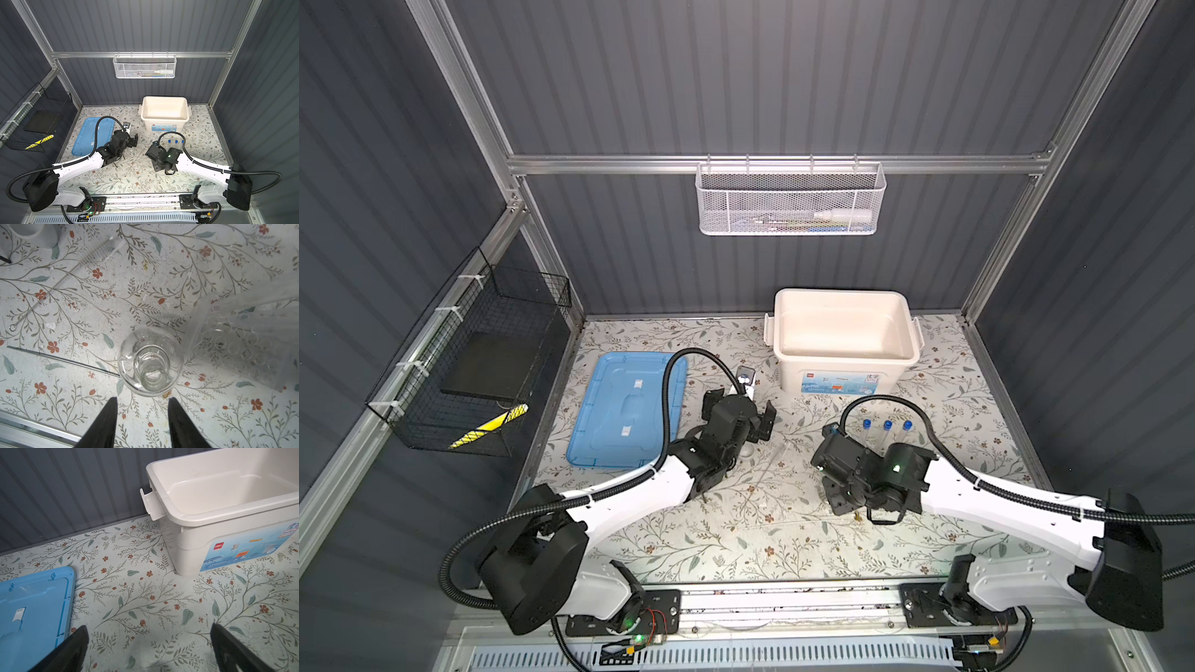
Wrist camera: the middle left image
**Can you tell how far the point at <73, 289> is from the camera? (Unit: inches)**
7.1 inches

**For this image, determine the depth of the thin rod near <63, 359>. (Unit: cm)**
18.7 centimeters

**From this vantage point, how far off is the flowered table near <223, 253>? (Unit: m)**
0.190 meters

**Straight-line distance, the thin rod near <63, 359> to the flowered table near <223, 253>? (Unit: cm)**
28.3 centimeters

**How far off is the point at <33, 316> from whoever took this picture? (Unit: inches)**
7.0 inches

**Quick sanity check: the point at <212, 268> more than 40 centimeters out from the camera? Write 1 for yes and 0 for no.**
0

